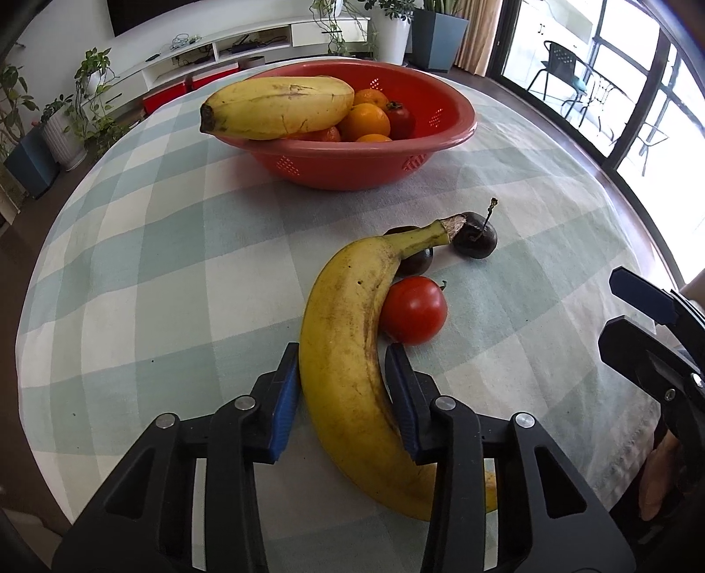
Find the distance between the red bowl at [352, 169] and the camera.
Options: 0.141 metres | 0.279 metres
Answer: 0.141 metres
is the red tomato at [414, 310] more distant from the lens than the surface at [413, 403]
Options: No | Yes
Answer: Yes
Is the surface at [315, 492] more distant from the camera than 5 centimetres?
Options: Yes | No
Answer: Yes
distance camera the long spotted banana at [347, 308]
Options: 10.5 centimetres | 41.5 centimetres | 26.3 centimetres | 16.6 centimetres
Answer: 10.5 centimetres
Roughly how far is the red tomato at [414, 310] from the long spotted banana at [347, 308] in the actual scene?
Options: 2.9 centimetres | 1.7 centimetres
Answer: 2.9 centimetres
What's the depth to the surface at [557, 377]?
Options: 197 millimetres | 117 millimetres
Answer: 117 millimetres
